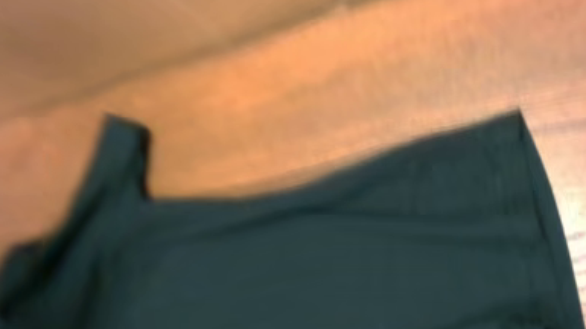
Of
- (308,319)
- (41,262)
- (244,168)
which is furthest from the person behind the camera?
(41,262)

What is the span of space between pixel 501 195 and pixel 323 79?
203 millimetres

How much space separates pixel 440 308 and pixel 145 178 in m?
0.342

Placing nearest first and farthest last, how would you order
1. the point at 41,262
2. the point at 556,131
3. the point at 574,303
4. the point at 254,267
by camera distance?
the point at 574,303 → the point at 556,131 → the point at 254,267 → the point at 41,262

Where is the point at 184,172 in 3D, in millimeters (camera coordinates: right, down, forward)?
(-112, 10, 530)

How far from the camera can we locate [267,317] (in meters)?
0.437

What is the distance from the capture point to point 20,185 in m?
0.640

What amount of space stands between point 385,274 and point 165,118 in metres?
0.308

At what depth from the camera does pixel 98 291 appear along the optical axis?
531 mm

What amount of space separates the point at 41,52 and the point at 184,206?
0.769 ft

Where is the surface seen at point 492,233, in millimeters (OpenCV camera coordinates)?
(157, 54, 374)

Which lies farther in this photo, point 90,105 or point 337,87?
point 90,105

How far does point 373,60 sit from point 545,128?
6.62 inches

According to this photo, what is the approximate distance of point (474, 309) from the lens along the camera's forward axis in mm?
363

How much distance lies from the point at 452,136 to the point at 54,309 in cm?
44.5

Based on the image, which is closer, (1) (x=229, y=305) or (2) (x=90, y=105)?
(1) (x=229, y=305)

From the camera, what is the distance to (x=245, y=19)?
526 mm

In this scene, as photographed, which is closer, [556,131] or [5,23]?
[556,131]

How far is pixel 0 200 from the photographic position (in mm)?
648

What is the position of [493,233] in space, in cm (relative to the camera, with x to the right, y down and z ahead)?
(15.8, 5.4, 37.3)

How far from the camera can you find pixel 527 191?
14.65 inches

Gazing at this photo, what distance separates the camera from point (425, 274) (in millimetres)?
387

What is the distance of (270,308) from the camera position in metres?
0.439
